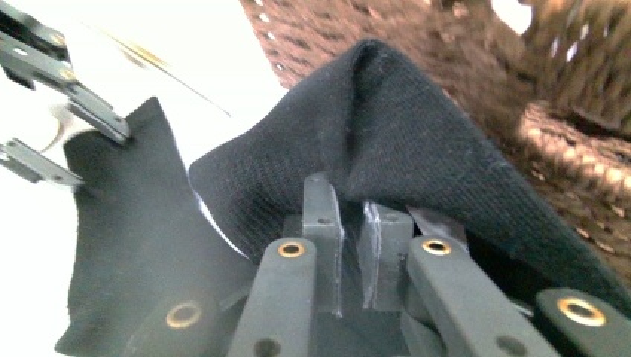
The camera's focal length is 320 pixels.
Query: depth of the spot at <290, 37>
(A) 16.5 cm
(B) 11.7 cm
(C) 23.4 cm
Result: (A)
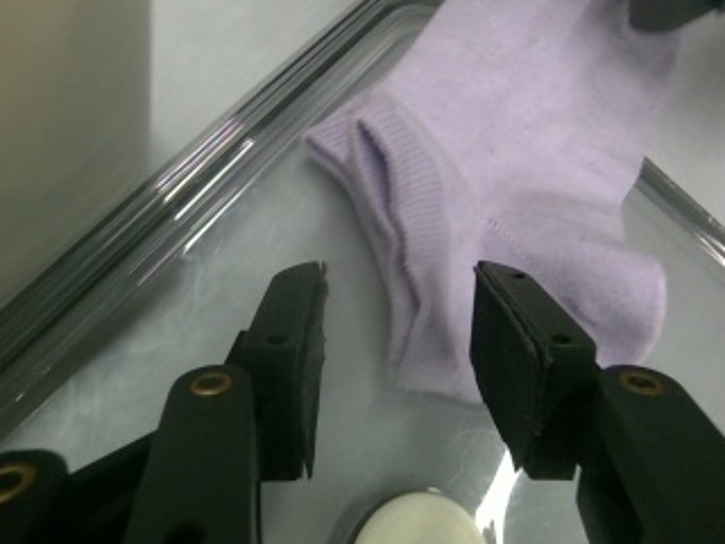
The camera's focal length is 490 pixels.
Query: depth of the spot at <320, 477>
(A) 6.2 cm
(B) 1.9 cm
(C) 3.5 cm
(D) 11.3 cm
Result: (D)
